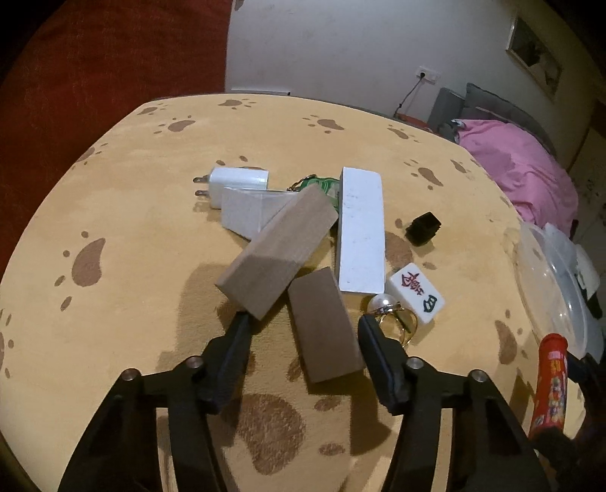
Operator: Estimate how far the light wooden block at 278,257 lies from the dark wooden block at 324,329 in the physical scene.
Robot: 4.5 centimetres
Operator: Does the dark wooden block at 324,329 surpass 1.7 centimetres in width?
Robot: Yes
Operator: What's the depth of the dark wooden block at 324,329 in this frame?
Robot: 11.6 centimetres
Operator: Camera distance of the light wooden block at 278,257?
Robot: 12.7 centimetres
